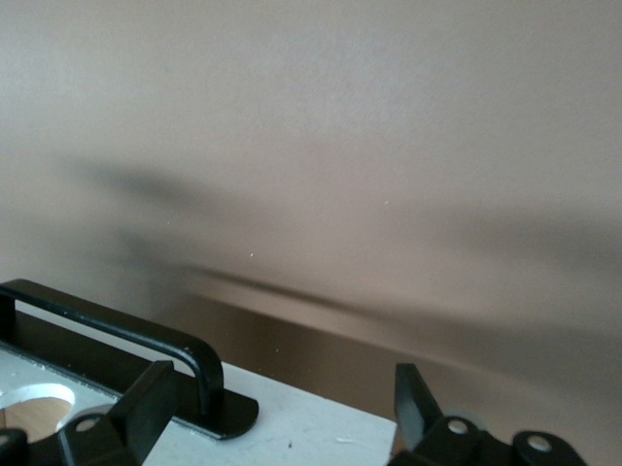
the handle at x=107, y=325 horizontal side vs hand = left
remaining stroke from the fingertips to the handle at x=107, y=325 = 1.3 inches
